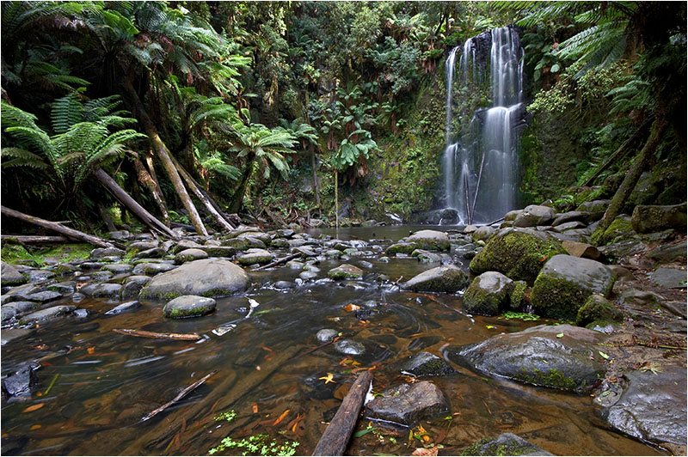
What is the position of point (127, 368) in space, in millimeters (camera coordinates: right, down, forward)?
(-1485, 966, 1990)

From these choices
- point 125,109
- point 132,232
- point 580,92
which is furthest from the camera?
point 580,92

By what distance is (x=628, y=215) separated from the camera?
4824mm

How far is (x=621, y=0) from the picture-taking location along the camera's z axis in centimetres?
376

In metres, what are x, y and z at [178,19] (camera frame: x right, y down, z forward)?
(-4.24, -5.37, 7.43)

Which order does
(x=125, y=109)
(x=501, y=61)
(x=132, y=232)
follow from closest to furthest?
1. (x=132, y=232)
2. (x=125, y=109)
3. (x=501, y=61)

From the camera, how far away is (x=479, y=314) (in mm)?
2809

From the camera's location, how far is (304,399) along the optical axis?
5.33ft

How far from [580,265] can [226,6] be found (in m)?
17.0

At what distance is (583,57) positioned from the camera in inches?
211

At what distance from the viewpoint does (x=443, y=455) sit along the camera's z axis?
1206 mm

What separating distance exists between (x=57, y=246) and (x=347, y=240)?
634 centimetres

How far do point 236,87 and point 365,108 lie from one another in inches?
325

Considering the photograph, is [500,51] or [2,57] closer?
[2,57]

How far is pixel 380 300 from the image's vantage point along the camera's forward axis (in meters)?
3.40

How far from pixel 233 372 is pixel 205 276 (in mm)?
1997

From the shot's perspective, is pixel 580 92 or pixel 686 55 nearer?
pixel 686 55

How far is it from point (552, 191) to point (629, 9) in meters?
9.53

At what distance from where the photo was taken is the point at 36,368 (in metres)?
1.96

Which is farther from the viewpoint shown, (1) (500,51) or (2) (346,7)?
(2) (346,7)

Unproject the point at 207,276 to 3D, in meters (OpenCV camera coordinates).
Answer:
(-1.72, 0.60, 3.65)

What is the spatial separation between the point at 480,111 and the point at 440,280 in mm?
14545

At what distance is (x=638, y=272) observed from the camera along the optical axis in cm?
323
